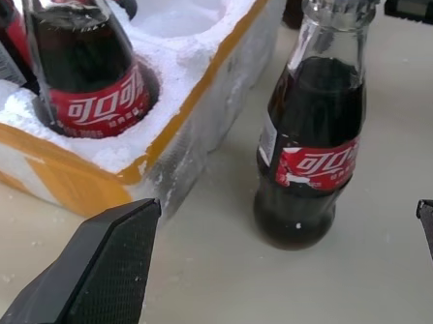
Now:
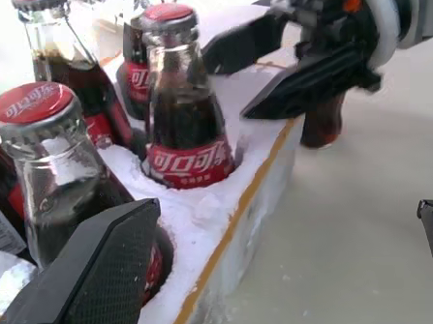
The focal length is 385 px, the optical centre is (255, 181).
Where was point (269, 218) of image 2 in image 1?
[251, 87]
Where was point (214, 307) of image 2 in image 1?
[195, 148]
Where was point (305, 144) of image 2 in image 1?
[290, 23]
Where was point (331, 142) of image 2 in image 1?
hidden
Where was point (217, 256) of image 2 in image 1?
[198, 94]
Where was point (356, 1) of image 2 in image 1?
out of view
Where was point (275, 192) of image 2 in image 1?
[257, 60]
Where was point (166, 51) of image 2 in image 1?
out of view
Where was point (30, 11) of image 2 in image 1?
out of view
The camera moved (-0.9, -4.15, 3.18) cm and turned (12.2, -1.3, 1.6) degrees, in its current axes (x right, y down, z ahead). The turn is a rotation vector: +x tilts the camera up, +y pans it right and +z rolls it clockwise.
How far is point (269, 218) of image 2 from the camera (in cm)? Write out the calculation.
Same point in image 1: (251, 87)
Lens distortion: small
With the camera's turn undone = (251, 87) rotated by (-12.2, 1.3, -1.6) degrees = (258, 171)
Disparity in y = 171 - 218 = -47 px
Pixels from centre = 171 - 181 = -10 px
Depth = (focal length × move down - pixels from centre × move ahead) / disparity = (385 × (-4.15) - (-10) × 3.18) / (-47) = (-1597.75 - (-31.8)) / (-47) = -1565.95 / (-47) = 33.3 cm
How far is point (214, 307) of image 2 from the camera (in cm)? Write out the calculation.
Same point in image 1: (195, 148)
Lens distortion: small
With the camera's turn undone = (195, 148) rotated by (-12.2, 1.3, -1.6) degrees = (204, 232)
Disparity in y = 232 - 307 = -75 px
Pixels from centre = 232 - 181 = 51 px
Depth = (focal length × move down - pixels from centre × move ahead) / disparity = (385 × (-4.15) - 51 × 3.18) / (-75) = (-1597.75 - 162.18) / (-75) = -1759.93 / (-75) = 23.5 cm
